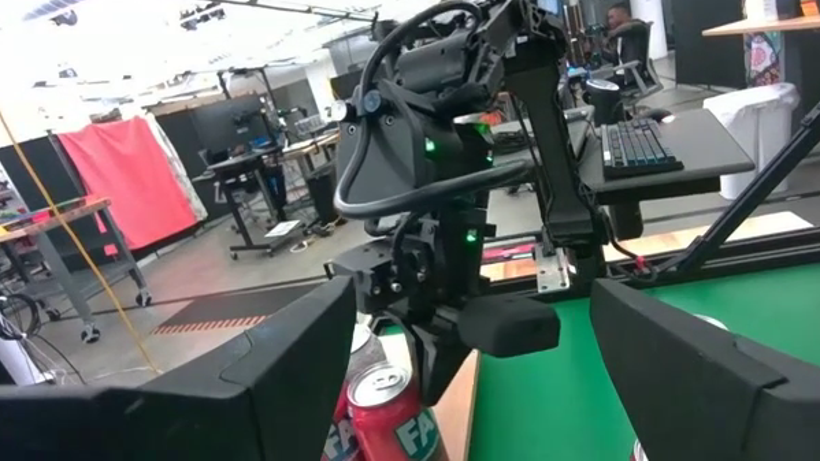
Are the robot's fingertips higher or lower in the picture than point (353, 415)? higher
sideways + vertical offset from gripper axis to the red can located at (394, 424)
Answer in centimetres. 4.0 cm left and 20.1 cm down
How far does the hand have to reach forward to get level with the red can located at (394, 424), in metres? 0.160 m
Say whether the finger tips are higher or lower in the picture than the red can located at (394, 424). higher
